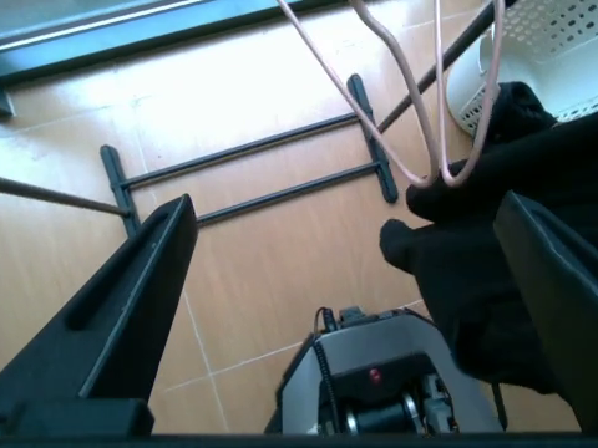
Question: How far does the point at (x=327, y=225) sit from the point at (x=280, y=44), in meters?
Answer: approximately 0.563 m

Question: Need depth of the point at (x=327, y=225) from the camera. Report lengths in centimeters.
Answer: approximately 120.7 cm

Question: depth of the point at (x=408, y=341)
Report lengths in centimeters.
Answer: approximately 96.7 cm

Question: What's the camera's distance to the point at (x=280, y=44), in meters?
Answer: approximately 1.217 m

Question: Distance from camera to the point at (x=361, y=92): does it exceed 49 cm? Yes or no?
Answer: yes

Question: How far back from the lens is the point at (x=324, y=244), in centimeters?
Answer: approximately 120.4 cm

